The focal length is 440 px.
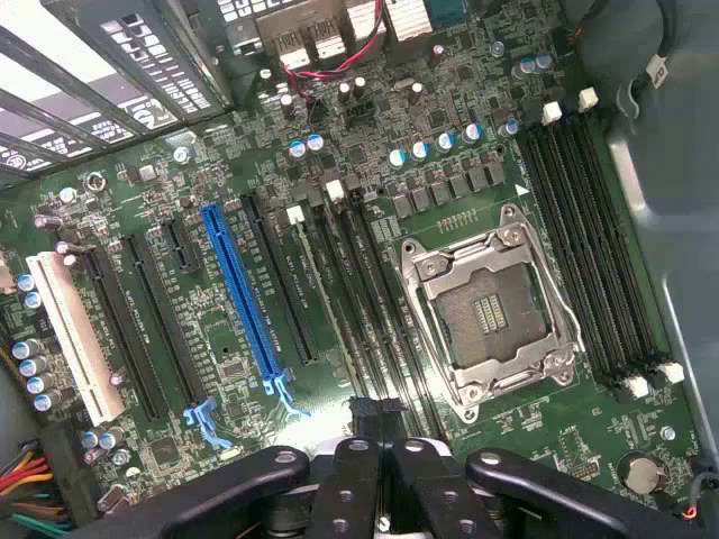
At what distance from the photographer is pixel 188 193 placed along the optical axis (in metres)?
0.220

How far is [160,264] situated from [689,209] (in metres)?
0.267

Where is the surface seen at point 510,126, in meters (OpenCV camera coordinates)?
(0.080, -0.078, 0.231)

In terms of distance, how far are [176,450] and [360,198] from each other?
159mm

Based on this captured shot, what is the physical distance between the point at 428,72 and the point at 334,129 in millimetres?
57

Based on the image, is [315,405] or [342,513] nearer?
[342,513]

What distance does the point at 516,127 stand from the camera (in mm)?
231

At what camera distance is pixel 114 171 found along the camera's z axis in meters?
0.218

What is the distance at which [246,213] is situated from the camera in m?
0.223

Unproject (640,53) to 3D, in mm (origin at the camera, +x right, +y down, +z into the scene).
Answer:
(130, -102, 202)

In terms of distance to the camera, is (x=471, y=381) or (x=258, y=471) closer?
(x=258, y=471)

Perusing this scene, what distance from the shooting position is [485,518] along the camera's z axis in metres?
0.076

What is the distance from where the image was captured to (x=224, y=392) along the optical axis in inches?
8.90

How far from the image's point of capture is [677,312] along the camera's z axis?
23.4cm

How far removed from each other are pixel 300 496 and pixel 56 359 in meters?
0.182

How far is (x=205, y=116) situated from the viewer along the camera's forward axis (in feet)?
0.722

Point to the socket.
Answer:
(489,309)
